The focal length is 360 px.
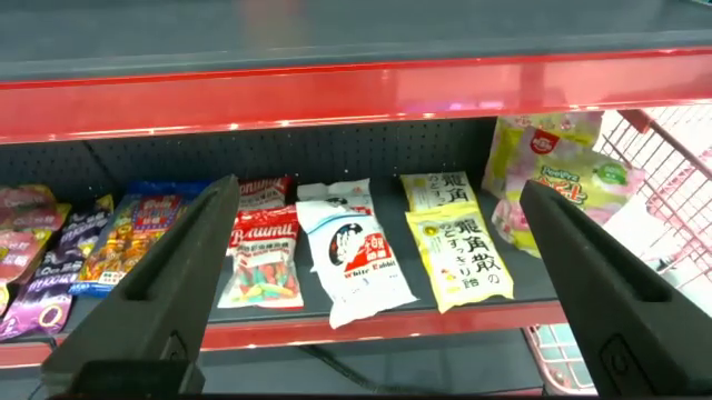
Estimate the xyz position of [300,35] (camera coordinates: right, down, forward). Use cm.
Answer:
(-4.1, -12.4, 26.7)

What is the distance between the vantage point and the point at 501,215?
61.1cm

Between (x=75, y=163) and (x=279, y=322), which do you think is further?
(x=75, y=163)

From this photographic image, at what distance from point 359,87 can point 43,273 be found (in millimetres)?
636

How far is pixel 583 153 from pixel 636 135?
0.12 m

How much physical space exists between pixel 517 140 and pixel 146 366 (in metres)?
0.61

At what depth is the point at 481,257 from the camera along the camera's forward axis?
564mm

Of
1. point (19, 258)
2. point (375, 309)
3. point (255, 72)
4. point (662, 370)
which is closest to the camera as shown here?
point (662, 370)

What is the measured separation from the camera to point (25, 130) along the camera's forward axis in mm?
243

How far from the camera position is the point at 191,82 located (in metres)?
0.24

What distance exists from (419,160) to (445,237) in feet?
0.55

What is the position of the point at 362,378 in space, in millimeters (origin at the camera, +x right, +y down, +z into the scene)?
(13, 389, 815)

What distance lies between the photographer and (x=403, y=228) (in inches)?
24.51

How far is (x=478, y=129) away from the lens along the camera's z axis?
64.7 cm

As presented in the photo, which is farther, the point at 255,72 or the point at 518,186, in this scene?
the point at 518,186

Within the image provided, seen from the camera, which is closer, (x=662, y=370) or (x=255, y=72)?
(x=662, y=370)

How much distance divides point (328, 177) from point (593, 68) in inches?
19.49

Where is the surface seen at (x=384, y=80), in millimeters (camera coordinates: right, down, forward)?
(19, -83, 245)

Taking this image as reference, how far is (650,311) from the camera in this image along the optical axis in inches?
3.01

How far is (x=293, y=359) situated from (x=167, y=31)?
2.432ft

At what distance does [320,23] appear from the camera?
280 mm

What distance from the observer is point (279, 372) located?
82.0 cm

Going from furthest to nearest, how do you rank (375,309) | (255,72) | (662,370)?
(375,309)
(255,72)
(662,370)
